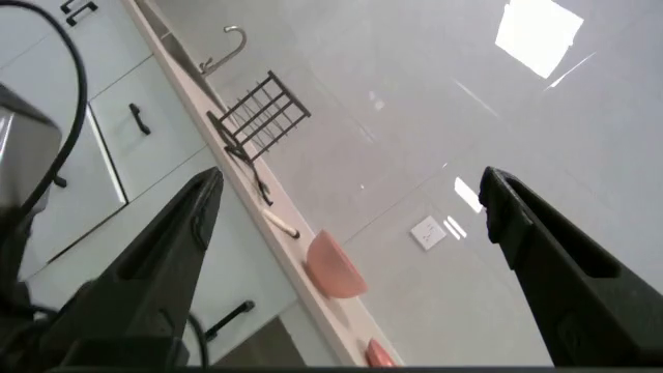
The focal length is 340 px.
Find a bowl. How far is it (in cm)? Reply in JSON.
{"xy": [335, 276], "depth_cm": 59.0}
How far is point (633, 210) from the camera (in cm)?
99.4
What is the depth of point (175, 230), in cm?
9.0
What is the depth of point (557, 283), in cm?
8.0
